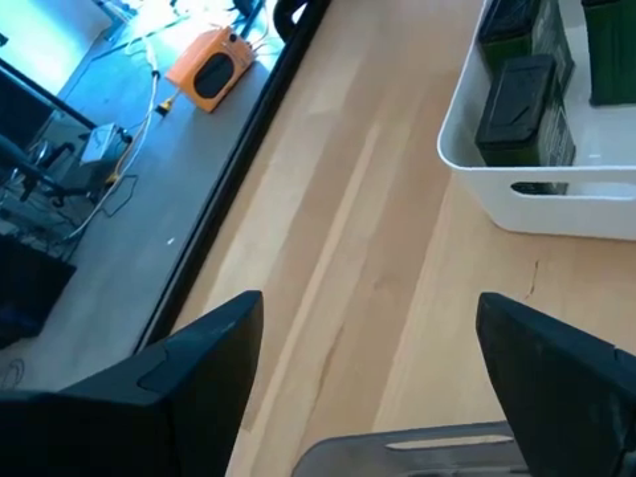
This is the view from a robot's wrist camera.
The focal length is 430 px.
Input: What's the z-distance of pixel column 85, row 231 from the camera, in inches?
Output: About 108.2in.
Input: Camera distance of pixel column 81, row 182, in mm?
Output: About 2819mm.
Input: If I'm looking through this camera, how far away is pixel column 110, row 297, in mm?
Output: About 2200mm.
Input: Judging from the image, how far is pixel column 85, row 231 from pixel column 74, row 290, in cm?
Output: About 47.0cm.
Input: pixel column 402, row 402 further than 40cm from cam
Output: No.
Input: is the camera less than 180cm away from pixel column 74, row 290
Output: No.
